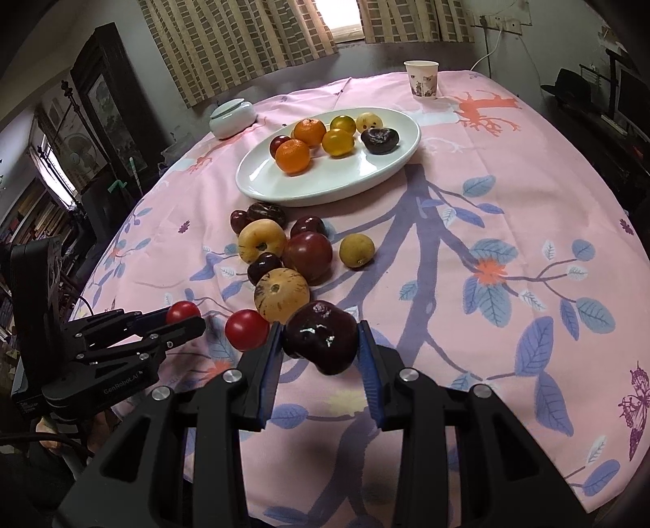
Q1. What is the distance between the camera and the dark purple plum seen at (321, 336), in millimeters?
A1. About 105mm from the camera.

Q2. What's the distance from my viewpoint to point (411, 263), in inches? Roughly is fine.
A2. About 8in.

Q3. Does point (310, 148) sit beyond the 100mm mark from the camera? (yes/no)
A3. yes

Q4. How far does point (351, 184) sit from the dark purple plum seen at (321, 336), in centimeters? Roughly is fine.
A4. ~16cm

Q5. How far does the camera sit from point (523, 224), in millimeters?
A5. Maybe 170mm.

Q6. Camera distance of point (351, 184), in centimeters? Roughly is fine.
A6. That's 22cm.

